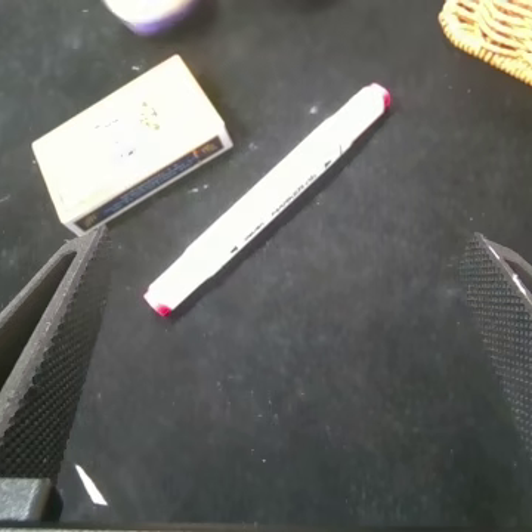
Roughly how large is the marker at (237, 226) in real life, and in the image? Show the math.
Physical span ≈ 15.0 cm
Endpoints: (151, 306), (385, 90)
Span in the image = sqrt((385 - 151)^2 + (306 - 90)^2) = 318 px
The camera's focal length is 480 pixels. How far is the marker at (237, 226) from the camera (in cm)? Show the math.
Distance from the camera = focal length * physical span / span in the image = 480 * 15.0 / 318 = 22.6 cm
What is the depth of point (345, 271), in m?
0.212
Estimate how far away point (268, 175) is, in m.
0.226
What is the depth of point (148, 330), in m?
0.225
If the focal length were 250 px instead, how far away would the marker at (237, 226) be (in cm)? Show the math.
Distance from the camera = focal length * physical span / span in the image = 250 * 15.0 / 318 = 11.8 cm
